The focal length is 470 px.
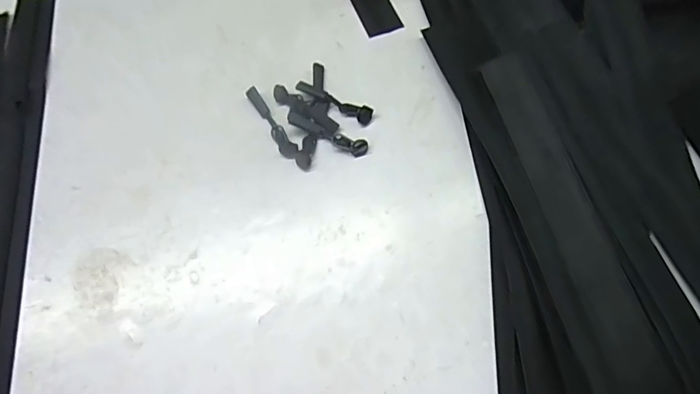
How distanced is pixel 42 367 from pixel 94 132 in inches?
6.56

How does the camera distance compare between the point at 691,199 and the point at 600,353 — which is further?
the point at 691,199

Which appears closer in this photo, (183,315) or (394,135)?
(183,315)

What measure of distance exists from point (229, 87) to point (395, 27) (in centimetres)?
14.2

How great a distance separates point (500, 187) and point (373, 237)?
0.305ft

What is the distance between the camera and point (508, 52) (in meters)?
0.351

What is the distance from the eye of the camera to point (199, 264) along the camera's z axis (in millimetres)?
321

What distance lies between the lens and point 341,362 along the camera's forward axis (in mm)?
300

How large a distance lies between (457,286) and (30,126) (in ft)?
1.096

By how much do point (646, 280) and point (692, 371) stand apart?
0.182 ft

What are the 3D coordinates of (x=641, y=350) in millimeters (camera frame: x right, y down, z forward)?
(176, 92, 285)

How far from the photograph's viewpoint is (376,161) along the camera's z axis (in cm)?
34.4

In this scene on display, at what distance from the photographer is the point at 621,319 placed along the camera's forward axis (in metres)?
0.292

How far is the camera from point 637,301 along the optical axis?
29.2 cm

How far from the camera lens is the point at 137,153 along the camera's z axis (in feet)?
1.144

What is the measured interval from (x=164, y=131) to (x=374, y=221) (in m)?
0.172

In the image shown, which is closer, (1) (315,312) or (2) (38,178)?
(1) (315,312)

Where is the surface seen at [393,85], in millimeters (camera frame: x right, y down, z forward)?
(34, -86, 366)

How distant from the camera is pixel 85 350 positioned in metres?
0.300

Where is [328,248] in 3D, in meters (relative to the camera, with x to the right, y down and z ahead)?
(-0.015, 0.035, 0.324)

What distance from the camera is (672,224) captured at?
1.035 ft
